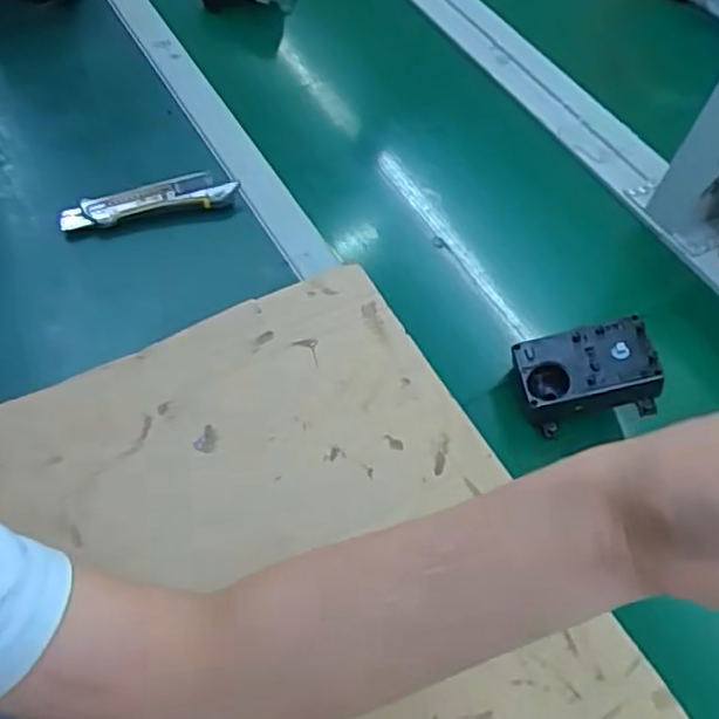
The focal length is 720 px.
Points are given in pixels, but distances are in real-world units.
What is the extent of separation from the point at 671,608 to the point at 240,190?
18.92 inches

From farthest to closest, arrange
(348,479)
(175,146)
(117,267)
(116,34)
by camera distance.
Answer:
(116,34) → (175,146) → (117,267) → (348,479)

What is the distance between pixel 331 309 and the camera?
1.950ft

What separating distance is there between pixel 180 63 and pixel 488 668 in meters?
0.661

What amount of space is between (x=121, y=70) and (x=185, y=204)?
233 millimetres

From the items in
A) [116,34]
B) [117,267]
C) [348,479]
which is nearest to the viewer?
[348,479]

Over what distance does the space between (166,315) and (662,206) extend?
0.473 m

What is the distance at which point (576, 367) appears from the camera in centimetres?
55.6

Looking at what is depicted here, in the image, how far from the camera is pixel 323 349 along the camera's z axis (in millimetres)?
575

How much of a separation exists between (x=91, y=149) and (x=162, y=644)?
517 mm

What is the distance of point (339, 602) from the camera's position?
1.095 feet

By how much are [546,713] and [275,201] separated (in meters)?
0.478

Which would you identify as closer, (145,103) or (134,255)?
(134,255)

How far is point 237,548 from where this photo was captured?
48.9 cm

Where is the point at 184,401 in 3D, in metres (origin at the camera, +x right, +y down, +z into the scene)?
(-0.129, 0.031, 0.530)

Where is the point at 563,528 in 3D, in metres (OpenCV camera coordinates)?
(0.074, 0.061, 0.262)

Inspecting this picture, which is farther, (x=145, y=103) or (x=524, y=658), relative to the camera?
(x=145, y=103)

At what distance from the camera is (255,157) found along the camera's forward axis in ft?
2.339

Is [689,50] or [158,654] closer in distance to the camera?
[158,654]

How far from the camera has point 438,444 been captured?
1.753ft

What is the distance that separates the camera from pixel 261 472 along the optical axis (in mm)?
509

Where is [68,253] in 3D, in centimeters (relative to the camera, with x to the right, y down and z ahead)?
(-24.4, -8.9, 60.4)

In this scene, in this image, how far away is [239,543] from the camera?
490 millimetres
